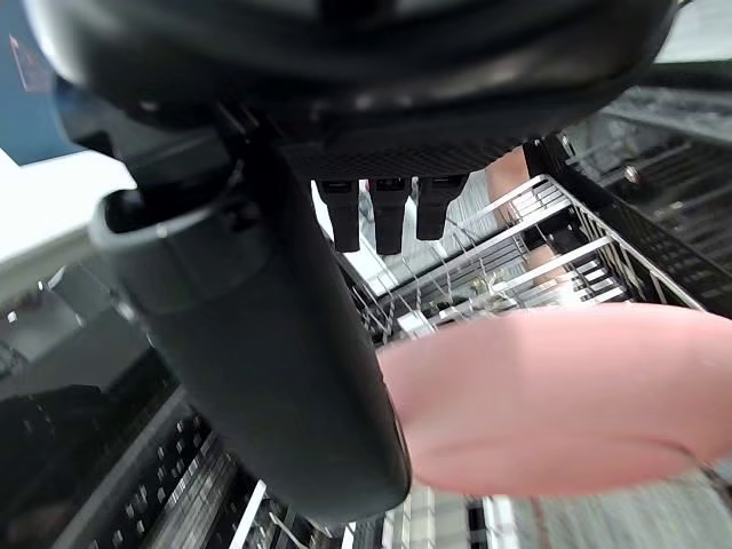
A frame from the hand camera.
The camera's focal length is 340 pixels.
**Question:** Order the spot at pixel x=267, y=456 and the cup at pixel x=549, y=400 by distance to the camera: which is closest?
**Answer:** the spot at pixel x=267, y=456

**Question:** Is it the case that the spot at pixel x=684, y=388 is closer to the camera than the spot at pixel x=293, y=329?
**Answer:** no

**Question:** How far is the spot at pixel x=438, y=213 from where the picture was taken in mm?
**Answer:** around 129 millimetres

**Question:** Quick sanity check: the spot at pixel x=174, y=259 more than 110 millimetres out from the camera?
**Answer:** no

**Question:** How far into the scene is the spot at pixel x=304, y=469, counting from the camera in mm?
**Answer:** around 72 millimetres

